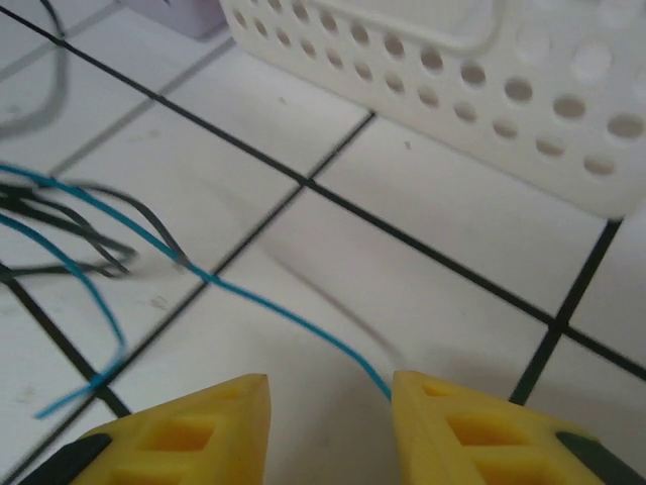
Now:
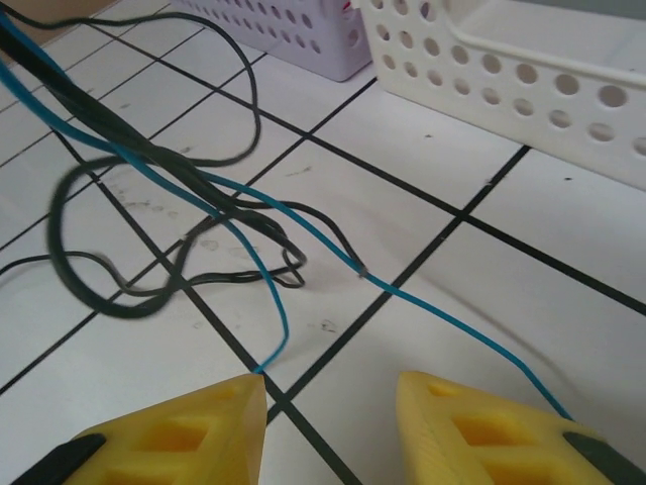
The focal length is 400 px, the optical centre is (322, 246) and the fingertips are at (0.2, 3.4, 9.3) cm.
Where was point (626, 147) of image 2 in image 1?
[449, 112]
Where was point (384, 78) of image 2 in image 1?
[237, 35]
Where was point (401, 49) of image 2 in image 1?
[248, 3]
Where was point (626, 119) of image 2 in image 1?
[444, 84]
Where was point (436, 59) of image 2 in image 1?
[280, 15]
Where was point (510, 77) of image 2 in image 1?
[346, 37]
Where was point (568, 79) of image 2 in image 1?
[393, 40]
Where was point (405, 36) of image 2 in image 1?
out of view
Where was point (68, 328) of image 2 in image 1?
out of view
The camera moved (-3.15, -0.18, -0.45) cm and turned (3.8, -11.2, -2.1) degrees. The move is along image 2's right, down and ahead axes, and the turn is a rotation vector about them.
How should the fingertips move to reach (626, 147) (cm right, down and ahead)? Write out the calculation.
Match in image 1: (449, 112)
Lens distortion: small
With the camera's turn undone = (449, 112) rotated by (-3.8, 11.2, 2.1) degrees = (543, 137)
Disparity in x = 543 - 626 = -83 px
Pixels from centre = 543 - 322 = 221 px
Depth = (focal length * move right - pixels from centre * move ahead) / disparity = (400 * (-3.15) - 221 * (-0.45)) / (-83) = (-1260 - (-99.45)) / (-83) = -1160.55 / (-83) = 14.0 cm
Right of the camera ~ 10.8 cm
Down from the camera ~ -3.5 cm
Offset = (right, down, depth) - fingertips = (10.8, -3.5, 14.0) - (0.2, 3.4, 9.3) = (10.6, -6.9, 4.7) cm
Would the fingertips close on that exact spot? no
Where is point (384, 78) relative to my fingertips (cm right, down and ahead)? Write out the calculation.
Match in image 1: (237, 35)
Lens distortion: small
With the camera's turn undone = (237, 35) rotated by (-3.8, 11.2, 2.1) degrees = (325, 70)
Disparity in x = 325 - 384 = -59 px
Pixels from centre = 325 - 322 = 3 px
Depth = (focal length * move right - pixels from centre * move ahead) / disparity = (400 * (-3.15) - 3 * (-0.45)) / (-59) = (-1260 - (-1.35)) / (-59) = -1258.65 / (-59) = 21.3 cm
Right of the camera = (x - centre x) * depth / focal length = (384 - 322) * 21.3 / 400 = 3.3 cm
Down from the camera = (y - centre y) * depth / focal length = (78 - 246) * 21.3 / 400 = -8.9 cm
Offset = (right, down, depth) - fingertips = (3.3, -8.9, 21.3) - (0.2, 3.4, 9.3) = (3.1, -12.3, 12.0) cm
Would the fingertips close on that exact spot? no
